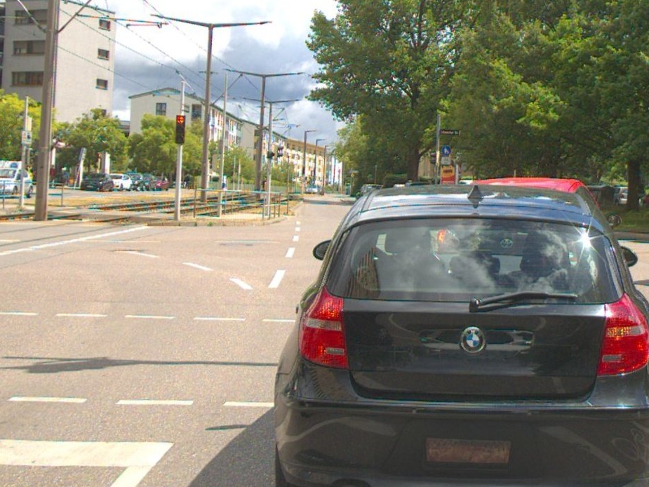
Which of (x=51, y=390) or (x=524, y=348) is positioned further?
(x=51, y=390)

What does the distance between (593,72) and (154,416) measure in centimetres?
3846

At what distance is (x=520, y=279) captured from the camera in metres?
4.96

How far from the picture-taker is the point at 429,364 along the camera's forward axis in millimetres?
4397

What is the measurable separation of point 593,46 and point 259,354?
1462 inches

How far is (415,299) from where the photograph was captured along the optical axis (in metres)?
4.48

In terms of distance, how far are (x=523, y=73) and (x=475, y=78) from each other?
142 inches

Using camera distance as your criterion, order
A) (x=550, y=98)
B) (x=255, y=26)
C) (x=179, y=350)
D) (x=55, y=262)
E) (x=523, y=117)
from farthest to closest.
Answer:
(x=255, y=26), (x=523, y=117), (x=550, y=98), (x=55, y=262), (x=179, y=350)

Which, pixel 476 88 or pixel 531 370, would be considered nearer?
pixel 531 370

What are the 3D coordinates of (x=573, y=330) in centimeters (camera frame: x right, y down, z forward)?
(96, 32, 434)

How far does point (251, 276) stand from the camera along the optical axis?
655 inches

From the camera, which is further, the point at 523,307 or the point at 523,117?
the point at 523,117

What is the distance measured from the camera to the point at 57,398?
7707mm

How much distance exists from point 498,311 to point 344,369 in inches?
25.3

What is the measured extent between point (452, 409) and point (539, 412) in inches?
13.0

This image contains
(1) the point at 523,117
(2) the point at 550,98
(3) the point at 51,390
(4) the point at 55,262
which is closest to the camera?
(3) the point at 51,390

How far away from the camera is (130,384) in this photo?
8.21 meters

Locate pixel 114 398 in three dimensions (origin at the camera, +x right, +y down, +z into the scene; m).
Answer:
(-1.37, 0.96, 7.63)

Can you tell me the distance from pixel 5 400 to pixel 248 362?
2.07 meters

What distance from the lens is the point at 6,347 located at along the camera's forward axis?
9.92 m

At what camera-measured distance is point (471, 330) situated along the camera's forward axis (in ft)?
14.1

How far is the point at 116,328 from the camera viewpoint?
10.9 meters

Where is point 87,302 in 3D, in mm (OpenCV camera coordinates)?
(-2613, 609, 12891)
